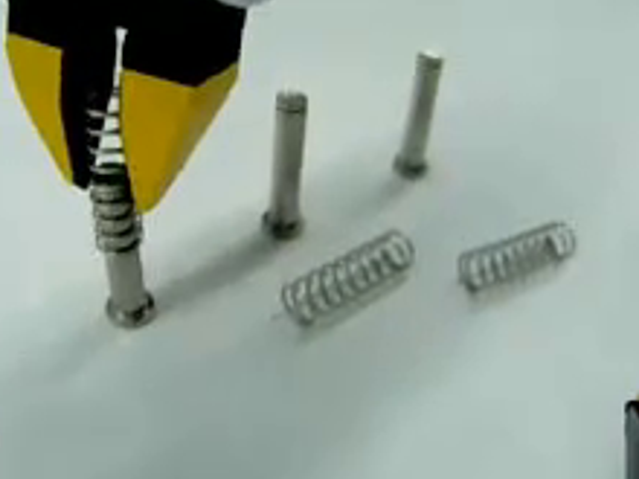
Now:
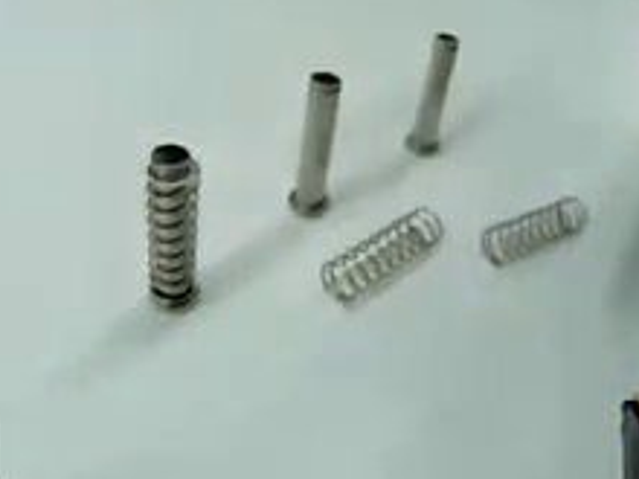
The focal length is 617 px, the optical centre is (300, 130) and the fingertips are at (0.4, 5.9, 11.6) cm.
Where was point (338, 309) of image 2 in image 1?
[298, 332]
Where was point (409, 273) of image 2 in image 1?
[377, 297]
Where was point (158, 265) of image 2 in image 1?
[116, 285]
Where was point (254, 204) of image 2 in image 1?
[229, 224]
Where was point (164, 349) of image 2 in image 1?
[128, 366]
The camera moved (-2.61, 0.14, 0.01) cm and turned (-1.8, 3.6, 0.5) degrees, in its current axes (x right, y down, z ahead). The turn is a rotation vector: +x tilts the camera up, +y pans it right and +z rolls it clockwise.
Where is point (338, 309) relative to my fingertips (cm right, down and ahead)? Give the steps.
Match in image 1: (298, 332)
Lens distortion: small
With the camera's turn undone = (298, 332) rotated by (1.8, -3.6, -0.5) degrees = (261, 311)
Disparity in x = 261 - 338 = -77 px
Pixels from centre = 261 - 300 = -39 px
Depth = (focal length * move right - pixels from centre * move ahead) / disparity = (617 * (-2.61) - (-39) * 0.01) / (-77) = (-1610.37 - (-0.39)) / (-77) = -1609.98 / (-77) = 20.9 cm
Right of the camera ≈ 1.3 cm
Down from the camera ≈ 6.3 cm
From the fingertips = (right, down, depth) - fingertips = (1.3, 6.3, 20.9) - (0.4, 5.9, 11.6) = (0.9, 0.4, 9.3) cm
Between the fingers? no
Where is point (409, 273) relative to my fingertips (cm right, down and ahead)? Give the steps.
Match in image 1: (377, 297)
Lens distortion: small
With the camera's turn undone = (377, 297) rotated by (1.8, -3.6, -0.5) degrees = (339, 275)
Disparity in x = 339 - 409 = -70 px
Pixels from centre = 339 - 300 = 39 px
Depth = (focal length * move right - pixels from centre * move ahead) / disparity = (617 * (-2.61) - 39 * 0.01) / (-70) = (-1610.37 - 0.39) / (-70) = -1610.76 / (-70) = 23.0 cm
Right of the camera ≈ 4.2 cm
Down from the camera ≈ 5.5 cm
From the fingertips = (right, down, depth) - fingertips = (4.2, 5.5, 23.0) - (0.4, 5.9, 11.6) = (3.8, -0.4, 11.4) cm
Between the fingers? no
